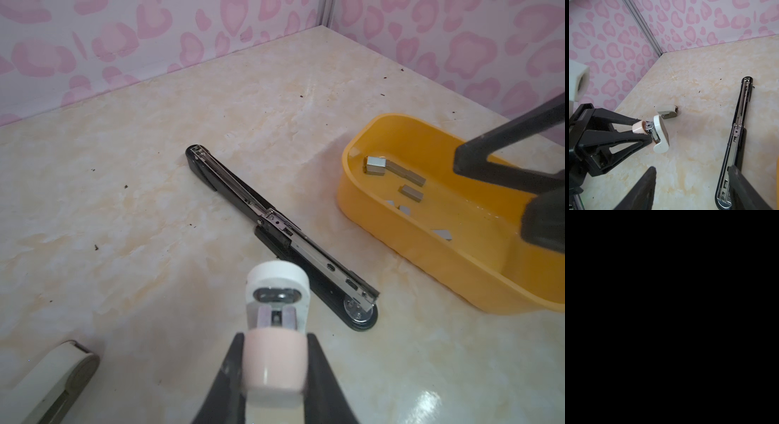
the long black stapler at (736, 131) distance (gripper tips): 18.2 cm
